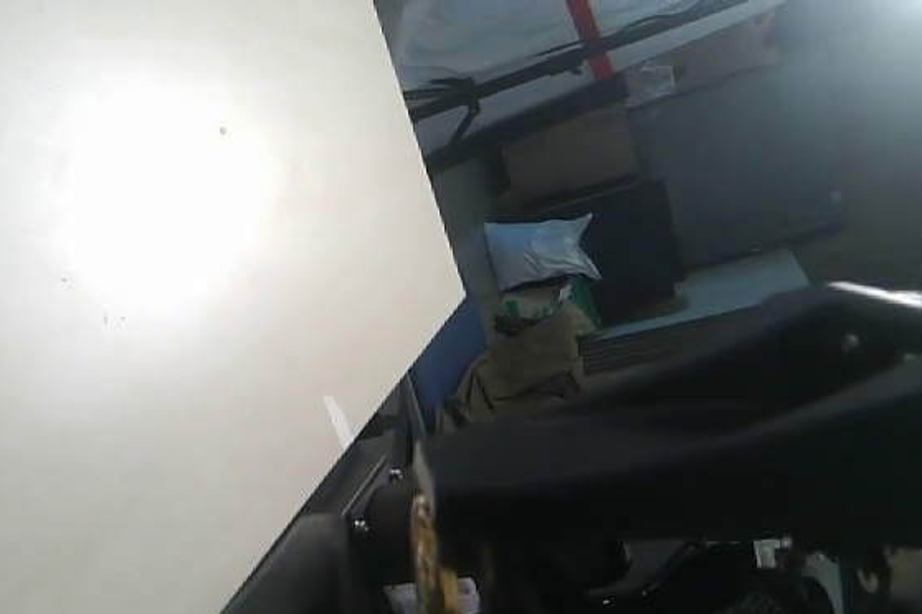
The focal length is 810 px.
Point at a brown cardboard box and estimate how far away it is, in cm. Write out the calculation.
Position in the image: (589, 149)
Edges: (507, 169), (629, 139)
Span in the image = √((629 − 507)² + (169 − 139)²) = 126 px
Real span ≈ 51.4 cm
Distance = focal length × real span / span in the image = 810 × 51.4 / 126 = 330.4 cm
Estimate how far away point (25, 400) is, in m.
0.325
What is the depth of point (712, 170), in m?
3.323
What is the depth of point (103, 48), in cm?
41.7
